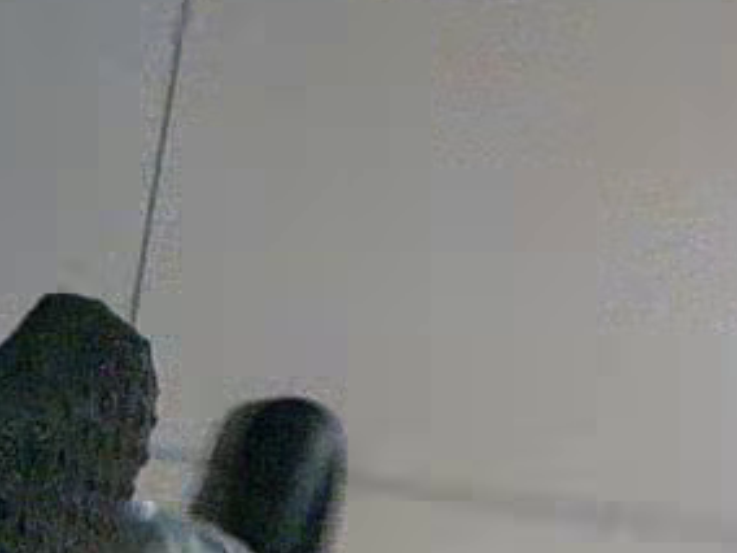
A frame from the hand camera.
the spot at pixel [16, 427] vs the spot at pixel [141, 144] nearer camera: the spot at pixel [16, 427]
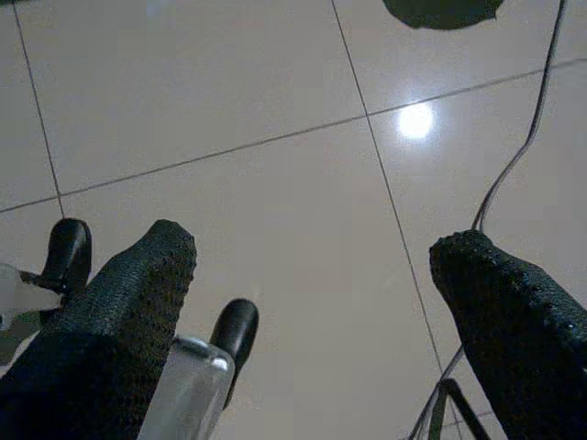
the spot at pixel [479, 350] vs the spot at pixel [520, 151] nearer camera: the spot at pixel [479, 350]
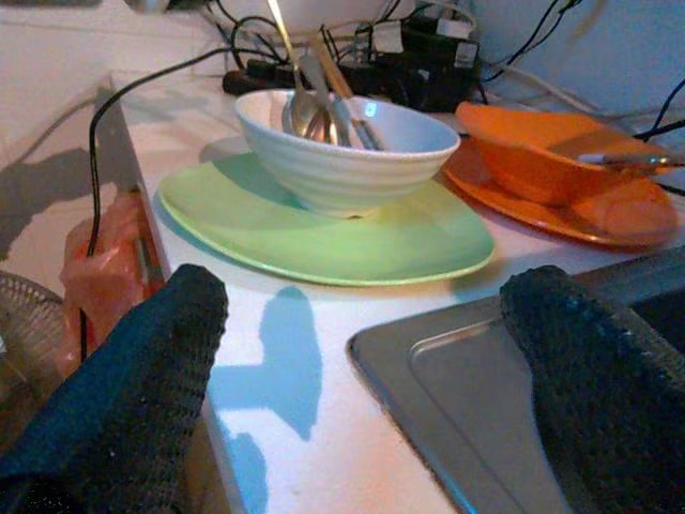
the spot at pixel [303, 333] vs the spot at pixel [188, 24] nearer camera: the spot at pixel [303, 333]
